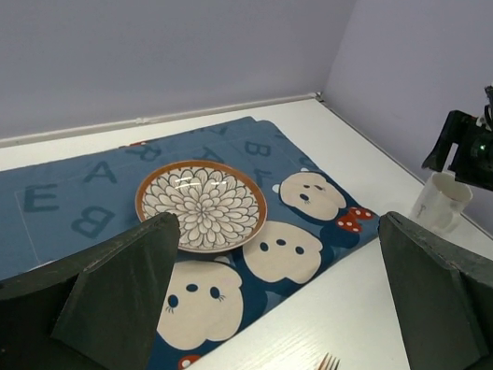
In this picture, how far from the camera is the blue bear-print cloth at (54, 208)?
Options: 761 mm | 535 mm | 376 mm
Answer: 535 mm
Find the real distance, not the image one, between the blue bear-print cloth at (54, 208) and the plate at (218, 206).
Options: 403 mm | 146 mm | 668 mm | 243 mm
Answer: 243 mm
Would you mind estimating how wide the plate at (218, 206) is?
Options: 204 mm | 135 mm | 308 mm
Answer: 204 mm
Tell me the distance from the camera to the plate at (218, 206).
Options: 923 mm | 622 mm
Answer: 622 mm
